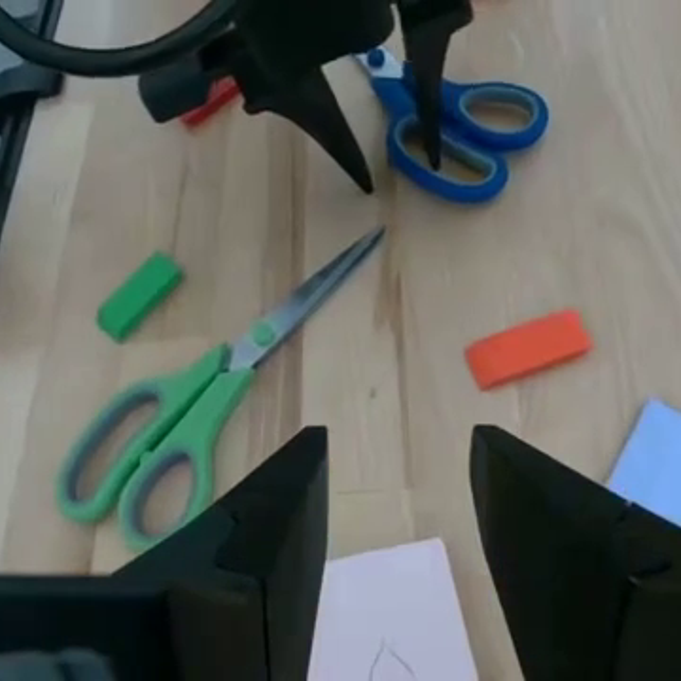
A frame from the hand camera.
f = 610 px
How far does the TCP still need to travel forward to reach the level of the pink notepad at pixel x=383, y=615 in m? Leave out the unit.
0.078
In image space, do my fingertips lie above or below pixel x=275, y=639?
above
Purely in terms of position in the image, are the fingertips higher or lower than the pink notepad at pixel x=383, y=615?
higher
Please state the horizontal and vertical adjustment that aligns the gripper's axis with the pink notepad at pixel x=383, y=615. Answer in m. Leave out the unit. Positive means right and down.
(0.005, 0.116)
